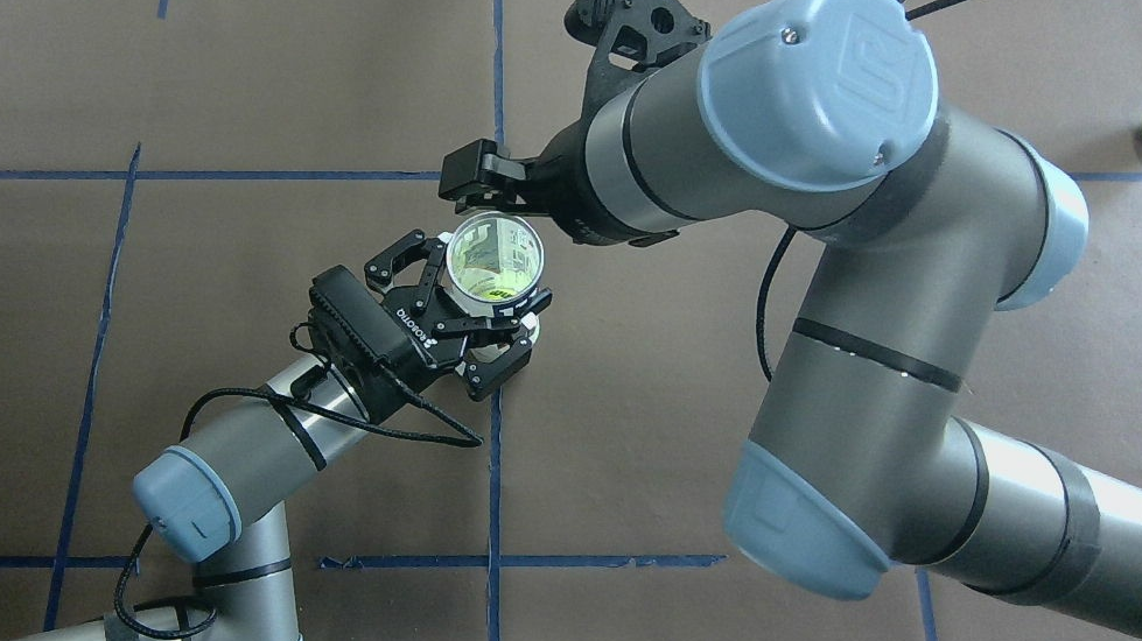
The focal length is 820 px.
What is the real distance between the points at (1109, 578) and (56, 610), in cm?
79.4
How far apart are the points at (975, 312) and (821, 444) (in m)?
0.086
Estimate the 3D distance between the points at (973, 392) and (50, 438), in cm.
91.2
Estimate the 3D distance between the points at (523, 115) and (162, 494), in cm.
56.4
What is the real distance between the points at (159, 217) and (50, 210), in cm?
12.0
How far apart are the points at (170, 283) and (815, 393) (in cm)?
70.1
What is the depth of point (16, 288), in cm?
85.0
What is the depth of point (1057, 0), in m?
0.984
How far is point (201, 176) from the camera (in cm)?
89.3
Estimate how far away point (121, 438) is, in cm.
79.3
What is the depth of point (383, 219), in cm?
88.1
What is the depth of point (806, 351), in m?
0.363
